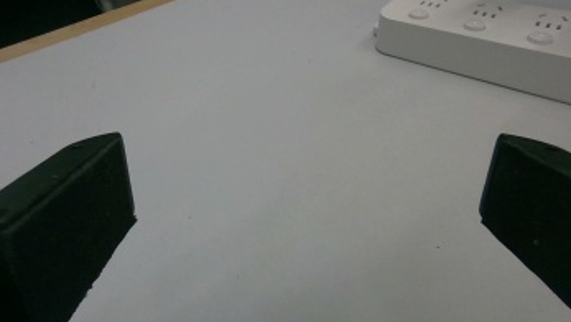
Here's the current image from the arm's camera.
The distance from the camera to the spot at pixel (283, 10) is 0.40 metres.
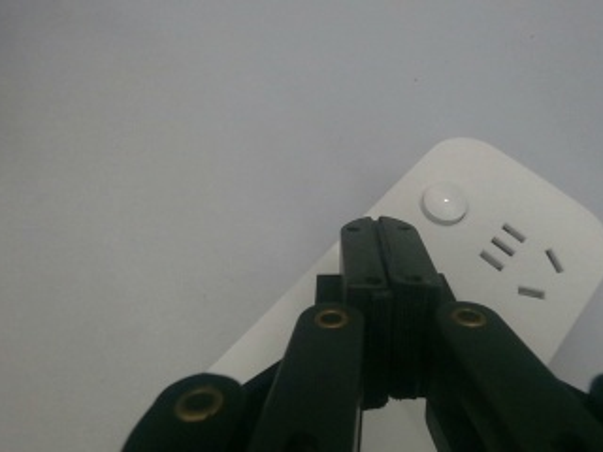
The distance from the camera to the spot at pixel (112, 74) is 0.21 metres.
